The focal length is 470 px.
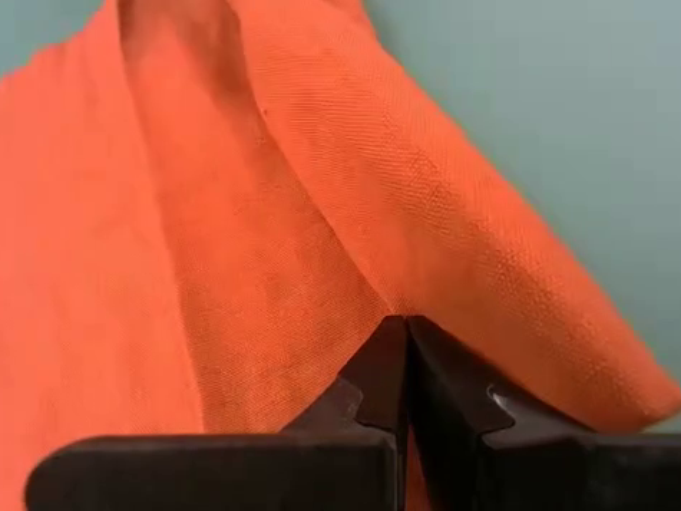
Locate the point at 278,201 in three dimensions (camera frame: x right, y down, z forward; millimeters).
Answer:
(-17, -15, 133)

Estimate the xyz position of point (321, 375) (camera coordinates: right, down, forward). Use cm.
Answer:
(-0.4, 2.9, 11.2)

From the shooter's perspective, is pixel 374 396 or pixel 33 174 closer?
pixel 374 396

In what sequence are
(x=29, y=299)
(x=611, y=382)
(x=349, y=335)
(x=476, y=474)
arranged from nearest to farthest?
(x=476, y=474) < (x=611, y=382) < (x=349, y=335) < (x=29, y=299)

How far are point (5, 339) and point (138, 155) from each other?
7.3 cm

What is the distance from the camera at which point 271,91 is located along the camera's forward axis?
0.135 m

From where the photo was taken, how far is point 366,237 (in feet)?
0.381

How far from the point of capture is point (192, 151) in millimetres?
149

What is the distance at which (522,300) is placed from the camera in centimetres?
9.2

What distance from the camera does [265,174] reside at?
0.450 feet

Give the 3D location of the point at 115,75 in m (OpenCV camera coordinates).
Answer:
(-0.082, -0.066, 0.173)

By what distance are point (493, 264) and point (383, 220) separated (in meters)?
0.029

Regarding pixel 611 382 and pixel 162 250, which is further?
pixel 162 250

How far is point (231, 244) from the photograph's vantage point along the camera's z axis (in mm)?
133

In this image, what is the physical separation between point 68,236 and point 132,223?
0.027 m

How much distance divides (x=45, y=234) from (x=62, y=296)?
0.086ft

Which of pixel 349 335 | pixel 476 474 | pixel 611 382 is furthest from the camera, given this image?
pixel 349 335

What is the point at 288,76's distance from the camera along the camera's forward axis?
13.2 centimetres

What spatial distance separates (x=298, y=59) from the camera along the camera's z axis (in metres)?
0.130

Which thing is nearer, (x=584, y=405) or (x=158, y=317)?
(x=584, y=405)

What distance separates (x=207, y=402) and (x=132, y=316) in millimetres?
37

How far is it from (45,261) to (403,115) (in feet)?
0.419

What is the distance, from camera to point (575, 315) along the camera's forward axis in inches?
3.37
